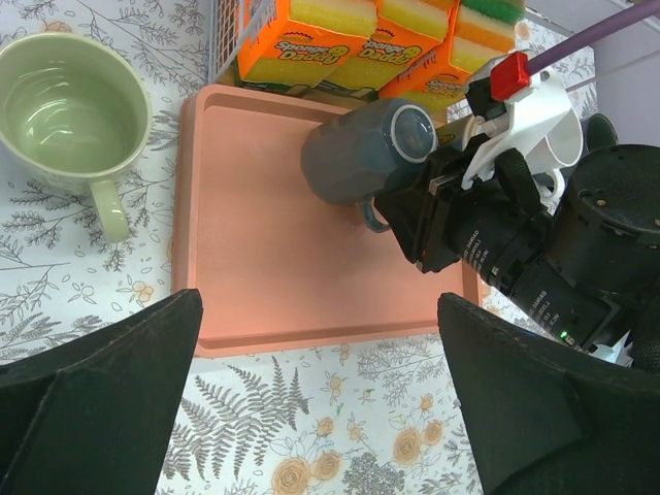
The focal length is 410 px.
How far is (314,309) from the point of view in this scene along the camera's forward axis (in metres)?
0.392

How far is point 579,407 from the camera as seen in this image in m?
0.068

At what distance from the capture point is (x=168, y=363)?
11.9cm

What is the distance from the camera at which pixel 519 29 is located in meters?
0.621

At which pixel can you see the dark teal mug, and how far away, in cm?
(356, 155), 32.9 cm

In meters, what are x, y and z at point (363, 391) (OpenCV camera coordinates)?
(0.045, 0.151, 0.434)

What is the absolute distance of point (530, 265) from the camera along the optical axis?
242mm

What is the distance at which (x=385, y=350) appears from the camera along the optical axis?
0.451 meters

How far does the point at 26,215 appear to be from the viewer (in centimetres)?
29.4

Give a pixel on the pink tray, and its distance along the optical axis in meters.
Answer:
[259, 279], 0.365 meters

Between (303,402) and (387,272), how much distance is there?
0.160m

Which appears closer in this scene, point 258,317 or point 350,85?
point 258,317

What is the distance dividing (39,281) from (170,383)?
0.240 metres

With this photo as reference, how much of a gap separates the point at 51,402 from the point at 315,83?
0.354 meters

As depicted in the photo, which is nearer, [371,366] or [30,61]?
[30,61]

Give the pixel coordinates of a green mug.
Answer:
(72, 108)

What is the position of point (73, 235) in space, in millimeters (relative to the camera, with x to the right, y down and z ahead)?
(-191, -12, 309)

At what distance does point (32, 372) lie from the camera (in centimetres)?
7.3

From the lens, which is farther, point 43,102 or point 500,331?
point 43,102

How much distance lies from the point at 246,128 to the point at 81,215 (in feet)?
0.509
